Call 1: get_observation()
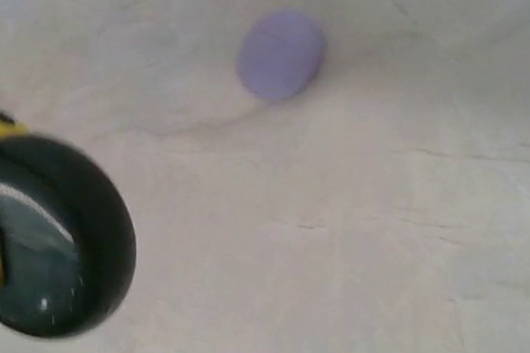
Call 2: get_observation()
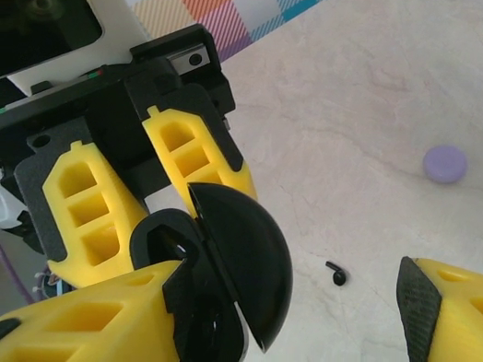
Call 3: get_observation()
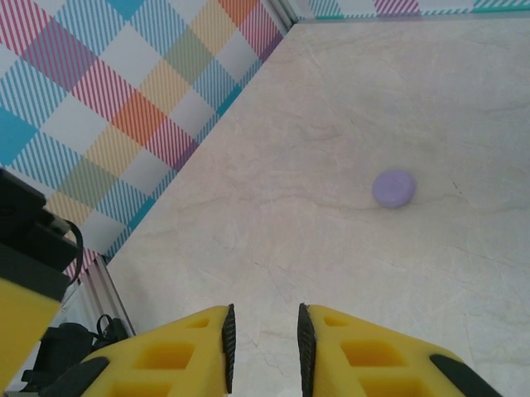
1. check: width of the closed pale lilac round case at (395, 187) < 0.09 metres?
yes
